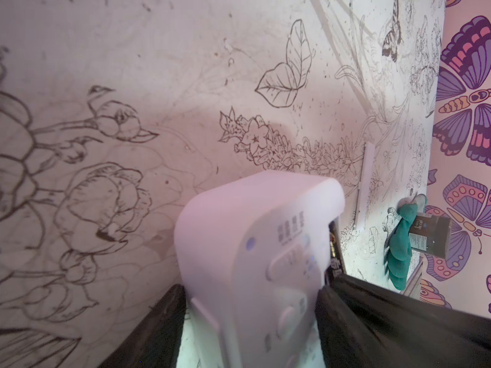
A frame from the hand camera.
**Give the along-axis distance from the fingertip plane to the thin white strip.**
15.6 centimetres.

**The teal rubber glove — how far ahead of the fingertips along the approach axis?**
17.6 centimetres.

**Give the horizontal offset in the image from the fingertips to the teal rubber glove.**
23.4 centimetres to the right.

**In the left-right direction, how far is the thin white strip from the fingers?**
13.5 centimetres to the right.

